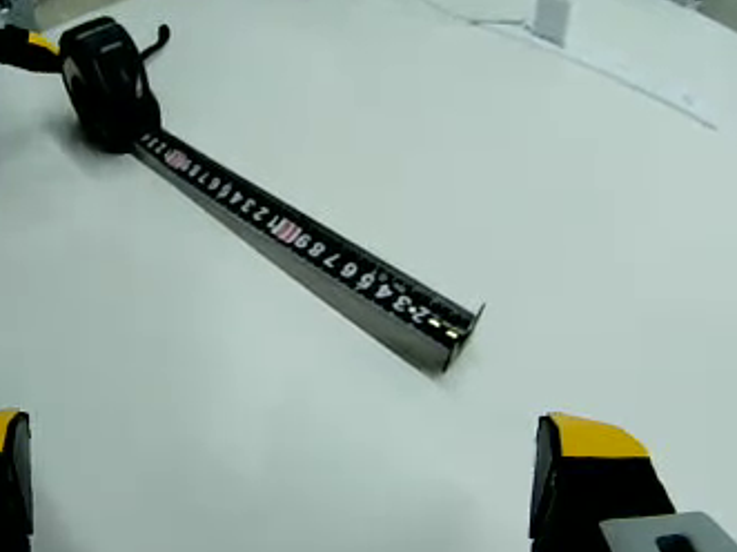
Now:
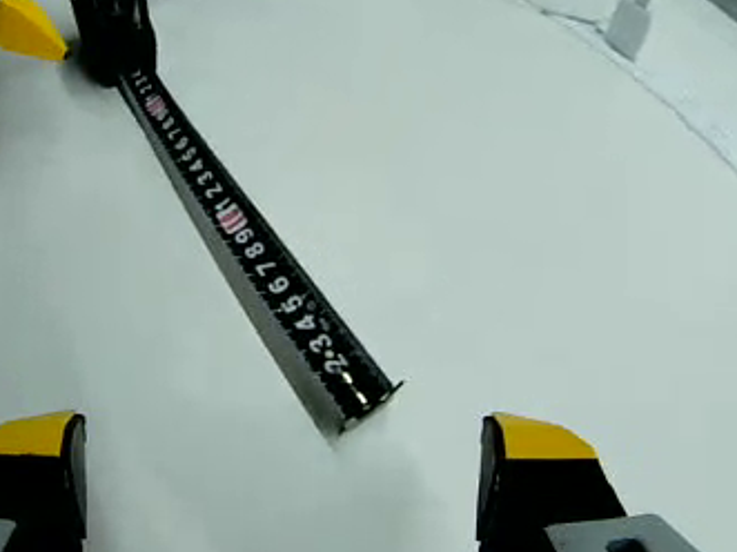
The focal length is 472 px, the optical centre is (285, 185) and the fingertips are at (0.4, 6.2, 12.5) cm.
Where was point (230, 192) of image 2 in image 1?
[277, 210]
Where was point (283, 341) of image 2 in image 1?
[367, 310]
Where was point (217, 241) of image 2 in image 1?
[279, 251]
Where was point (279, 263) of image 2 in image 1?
[343, 253]
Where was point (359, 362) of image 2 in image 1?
[440, 307]
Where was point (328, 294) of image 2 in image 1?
[395, 264]
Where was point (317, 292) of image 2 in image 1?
[385, 265]
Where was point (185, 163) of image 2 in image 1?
[224, 198]
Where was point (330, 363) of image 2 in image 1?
[416, 316]
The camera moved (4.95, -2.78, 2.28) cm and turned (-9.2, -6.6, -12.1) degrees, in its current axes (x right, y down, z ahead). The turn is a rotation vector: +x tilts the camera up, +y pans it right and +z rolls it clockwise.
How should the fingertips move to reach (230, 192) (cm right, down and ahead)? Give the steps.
Match in image 1: (277, 210)
Lens distortion: small
Corrected for the turn = (277, 210) rotated by (9.2, 6.6, 12.1) degrees = (334, 138)
Disparity in x = 334 - 230 = 104 px
Pixels from centre = 334 - 285 = 49 px
Depth = (focal length * move right - pixels from centre * move ahead) / disparity = (472 * 4.95 - 49 * 2.28) / 104 = (2336.4 - 111.72) / 104 = 2224.68 / 104 = 21.4 cm
Right of the camera = (x - centre x) * depth / focal length = (230 - 285) * 21.4 / 472 = -2.5 cm
Down from the camera = (y - centre y) * depth / focal length = (192 - 185) * 21.4 / 472 = 0.3 cm
Offset = (right, down, depth) - fingertips = (-2.5, 0.3, 21.4) - (0.4, 6.2, 12.5) = (-2.9, -5.9, 8.9) cm
Between the fingers? no
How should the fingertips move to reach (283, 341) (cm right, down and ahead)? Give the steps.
Match in image 1: (367, 310)
Lens distortion: small
Corrected for the turn = (367, 310) rotated by (9.2, 6.6, 12.1) degrees = (400, 254)
Disparity in x = 400 - 283 = 117 px
Pixels from centre = 400 - 285 = 115 px
Depth = (focal length * move right - pixels from centre * move ahead) / disparity = (472 * 4.95 - 115 * 2.28) / 117 = (2336.4 - 262.2) / 117 = 2074.2 / 117 = 17.7 cm
Right of the camera: about -0.1 cm
Down from the camera: about 6.1 cm
Offset = (right, down, depth) - fingertips = (-0.1, 6.1, 17.7) - (0.4, 6.2, 12.5) = (-0.5, -0.1, 5.2) cm
Between the fingers? no
